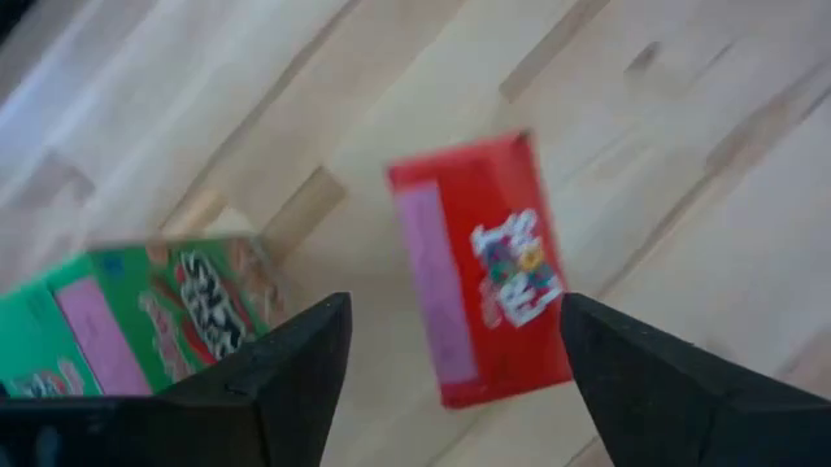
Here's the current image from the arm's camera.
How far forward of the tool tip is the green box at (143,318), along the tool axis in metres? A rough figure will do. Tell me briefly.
Around 0.02 m to go.
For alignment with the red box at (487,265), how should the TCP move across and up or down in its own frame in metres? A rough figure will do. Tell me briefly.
About 0.01 m to the right and 0.01 m up.
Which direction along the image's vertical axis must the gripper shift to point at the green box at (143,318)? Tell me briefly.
Should be down.
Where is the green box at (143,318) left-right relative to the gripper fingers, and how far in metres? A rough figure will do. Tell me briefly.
Just about 0.10 m to the left.
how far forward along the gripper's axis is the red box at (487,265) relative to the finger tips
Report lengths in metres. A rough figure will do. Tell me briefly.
Around 0.01 m forward.
